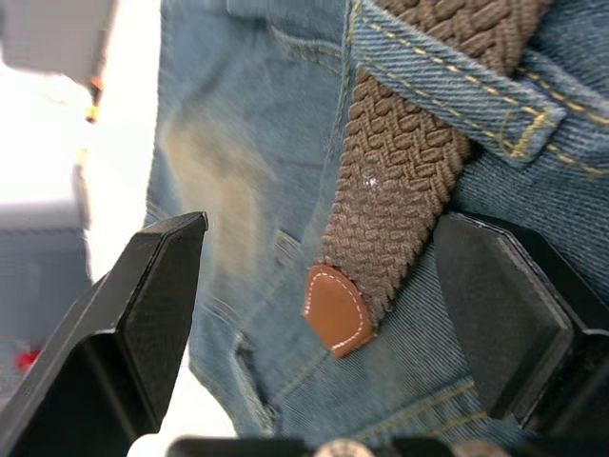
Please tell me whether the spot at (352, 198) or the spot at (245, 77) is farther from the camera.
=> spot at (245, 77)
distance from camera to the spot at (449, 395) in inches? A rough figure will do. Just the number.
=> 4
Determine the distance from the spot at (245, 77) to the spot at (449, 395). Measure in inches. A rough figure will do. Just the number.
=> 6
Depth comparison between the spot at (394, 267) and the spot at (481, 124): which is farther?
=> spot at (394, 267)
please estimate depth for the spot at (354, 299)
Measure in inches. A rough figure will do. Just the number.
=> 5
